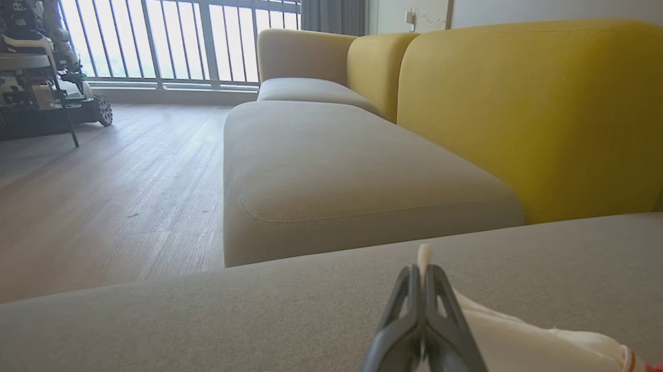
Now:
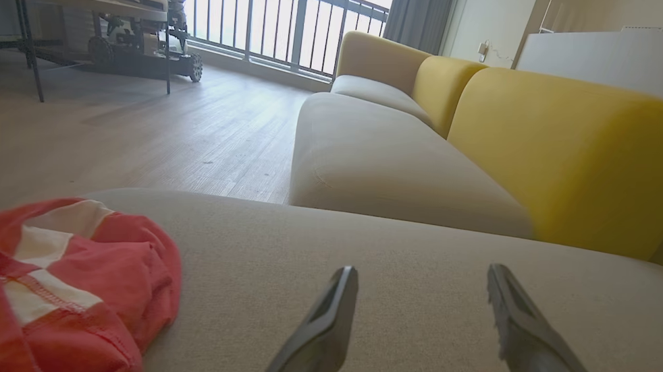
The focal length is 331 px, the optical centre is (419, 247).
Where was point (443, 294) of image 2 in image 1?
out of view
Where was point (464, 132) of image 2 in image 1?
[414, 111]
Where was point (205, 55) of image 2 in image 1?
[113, 94]
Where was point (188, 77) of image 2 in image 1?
[97, 123]
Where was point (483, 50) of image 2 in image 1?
[411, 19]
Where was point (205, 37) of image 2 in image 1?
[108, 74]
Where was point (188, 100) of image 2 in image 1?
[101, 148]
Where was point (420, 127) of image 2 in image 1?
[363, 117]
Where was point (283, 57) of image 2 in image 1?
[200, 76]
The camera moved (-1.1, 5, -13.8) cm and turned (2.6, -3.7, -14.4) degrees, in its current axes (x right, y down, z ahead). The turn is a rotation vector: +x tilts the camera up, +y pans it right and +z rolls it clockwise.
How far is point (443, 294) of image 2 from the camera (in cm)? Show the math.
Match in image 1: out of view, so can't triangulate
Depth by eye ≈ 34.5 cm
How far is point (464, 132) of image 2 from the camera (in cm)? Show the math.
Match in image 1: (414, 111)
Lens distortion: small
Corrected for the turn = (414, 111) rotated by (-2.6, 3.7, 14.4) degrees = (467, 133)
Parallax in x = 467 - 464 = 3 px, too small to triangulate
Depth by eye ≈ 150.8 cm
